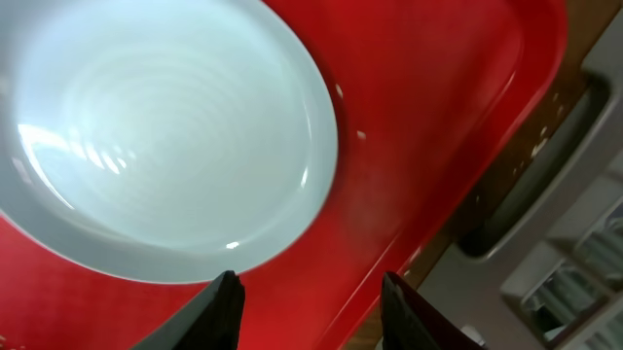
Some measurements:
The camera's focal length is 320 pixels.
checking depth order, the point at (175, 284) or the point at (553, 317) nearer the camera?

The closer one is the point at (553, 317).

i need the depth for the point at (561, 16)
(in meters) A rough figure will do.

The depth is 0.17 m.

camera to the point at (90, 186) distance pls
(in meters) A rough figure will do.

0.18 m or so.

